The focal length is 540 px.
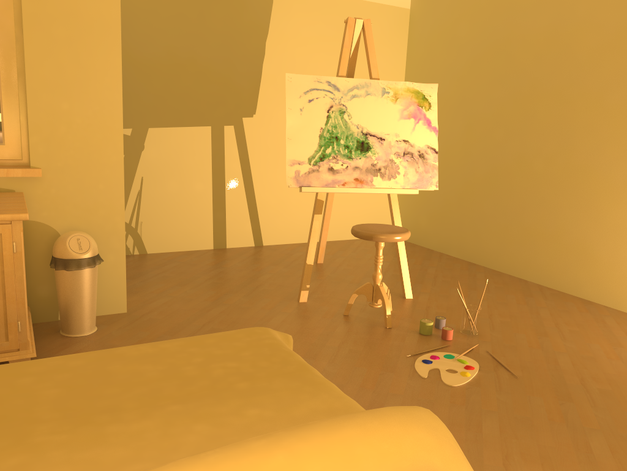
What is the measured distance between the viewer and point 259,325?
3072 millimetres

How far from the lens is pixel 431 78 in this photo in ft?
16.9

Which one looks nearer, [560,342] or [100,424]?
[100,424]

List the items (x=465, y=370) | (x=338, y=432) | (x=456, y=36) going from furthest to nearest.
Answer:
(x=456, y=36), (x=465, y=370), (x=338, y=432)

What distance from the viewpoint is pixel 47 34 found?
107 inches

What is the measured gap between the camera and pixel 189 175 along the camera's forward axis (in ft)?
15.2

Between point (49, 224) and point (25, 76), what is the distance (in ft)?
2.49

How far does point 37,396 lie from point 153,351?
1.19ft

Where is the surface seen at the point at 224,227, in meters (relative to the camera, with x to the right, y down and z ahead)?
(-0.80, -0.07, 4.87)

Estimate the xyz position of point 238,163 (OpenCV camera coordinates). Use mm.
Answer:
(-666, -638, 4819)

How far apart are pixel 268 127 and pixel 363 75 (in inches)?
44.4

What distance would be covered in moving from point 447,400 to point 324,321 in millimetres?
1032

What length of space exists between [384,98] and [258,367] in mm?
2467

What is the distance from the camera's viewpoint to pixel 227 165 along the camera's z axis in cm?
477

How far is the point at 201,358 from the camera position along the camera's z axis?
1625 mm

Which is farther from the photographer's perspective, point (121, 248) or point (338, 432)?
point (121, 248)

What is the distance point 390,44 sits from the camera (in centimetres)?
535

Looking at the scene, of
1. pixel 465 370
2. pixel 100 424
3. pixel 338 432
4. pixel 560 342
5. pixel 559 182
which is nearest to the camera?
pixel 338 432

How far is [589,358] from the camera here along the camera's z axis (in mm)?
2844

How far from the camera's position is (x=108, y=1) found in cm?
281

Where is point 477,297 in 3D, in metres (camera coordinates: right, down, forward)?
(1.16, 0.43, 3.82)

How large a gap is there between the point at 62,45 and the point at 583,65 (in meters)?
3.35
